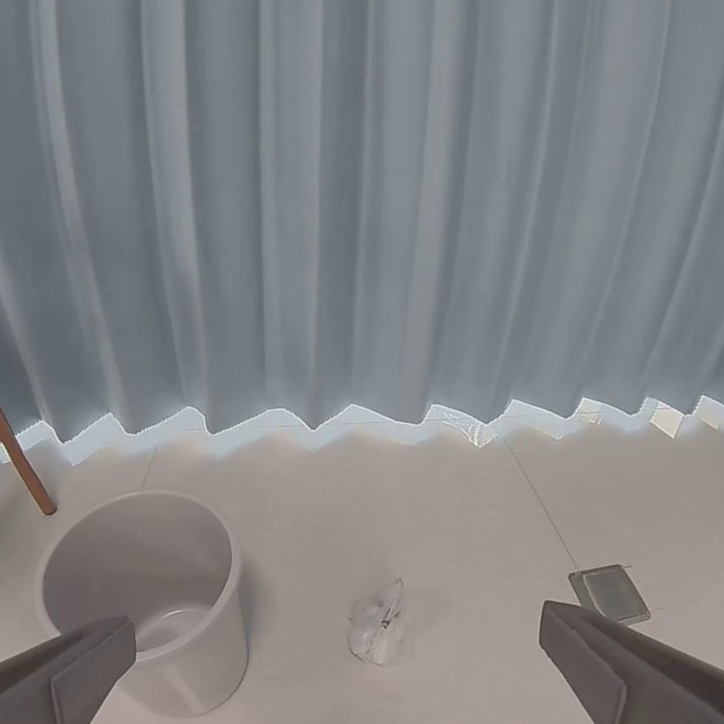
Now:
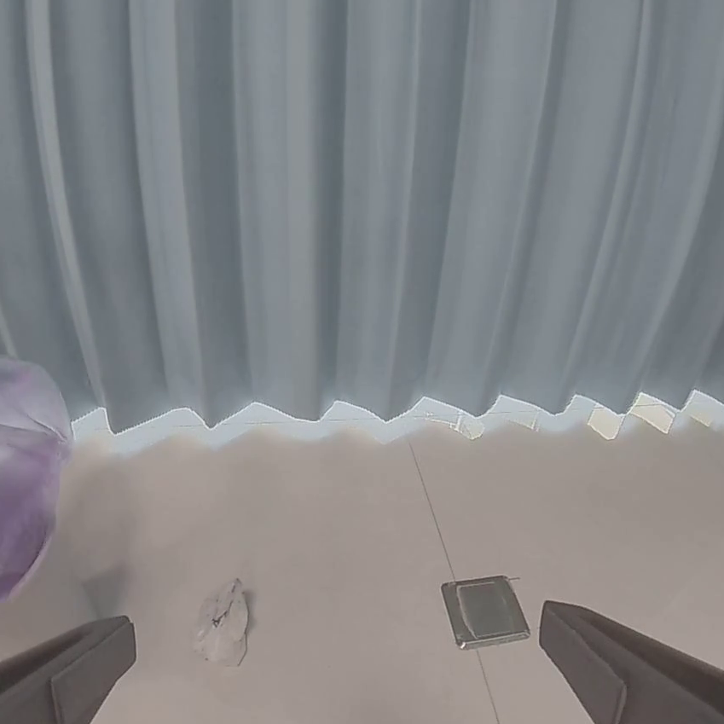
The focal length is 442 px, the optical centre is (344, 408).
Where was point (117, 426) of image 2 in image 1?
[212, 427]
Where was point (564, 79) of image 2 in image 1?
[663, 107]
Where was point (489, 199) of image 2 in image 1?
[591, 213]
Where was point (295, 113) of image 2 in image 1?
[432, 119]
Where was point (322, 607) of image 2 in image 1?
[463, 601]
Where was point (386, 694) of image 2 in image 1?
[539, 678]
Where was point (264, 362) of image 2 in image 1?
[366, 362]
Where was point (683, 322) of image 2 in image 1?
out of view
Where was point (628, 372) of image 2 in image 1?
[696, 376]
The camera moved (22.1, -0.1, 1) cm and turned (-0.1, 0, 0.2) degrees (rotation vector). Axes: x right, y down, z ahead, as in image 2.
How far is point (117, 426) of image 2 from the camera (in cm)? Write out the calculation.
In image 1: (212, 427)
Lens distortion: too large to triangulate
Estimated depth ~ 91.5 cm
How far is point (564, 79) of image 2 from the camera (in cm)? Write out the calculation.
In image 1: (663, 107)
Lens distortion: too large to triangulate
Estimated depth ~ 61.5 cm
